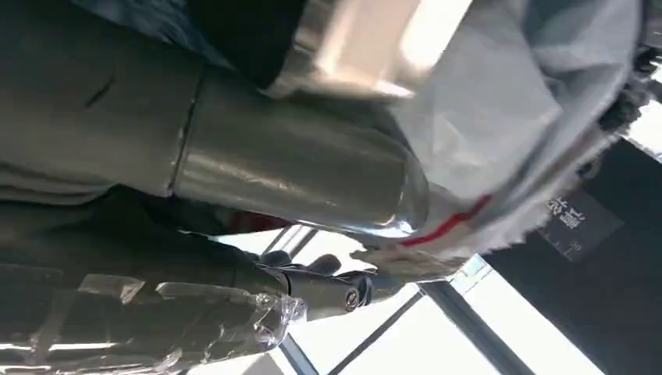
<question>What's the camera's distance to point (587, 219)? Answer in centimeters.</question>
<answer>27.7 cm</answer>
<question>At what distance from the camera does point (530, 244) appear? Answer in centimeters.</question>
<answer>29.5 cm</answer>
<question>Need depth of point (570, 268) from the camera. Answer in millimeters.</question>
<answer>281 mm</answer>
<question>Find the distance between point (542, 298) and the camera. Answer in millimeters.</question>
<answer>289 mm</answer>
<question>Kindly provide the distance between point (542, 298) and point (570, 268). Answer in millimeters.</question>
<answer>34 mm</answer>
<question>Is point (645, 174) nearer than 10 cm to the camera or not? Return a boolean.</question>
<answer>False</answer>
